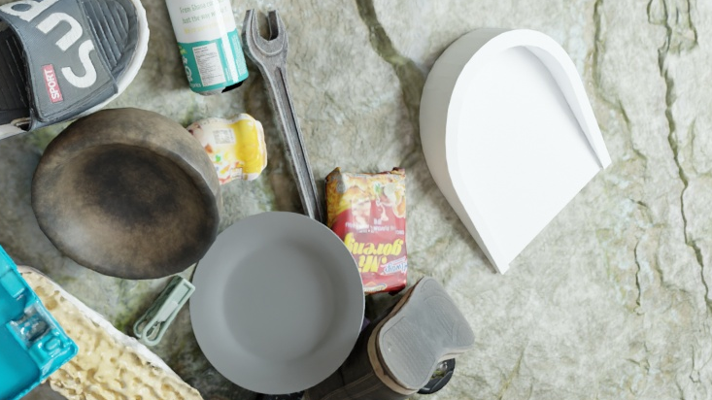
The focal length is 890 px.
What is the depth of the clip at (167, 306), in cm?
88.0
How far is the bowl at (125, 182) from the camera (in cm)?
77.7
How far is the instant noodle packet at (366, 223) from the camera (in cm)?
92.4
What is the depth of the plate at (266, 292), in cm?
87.2
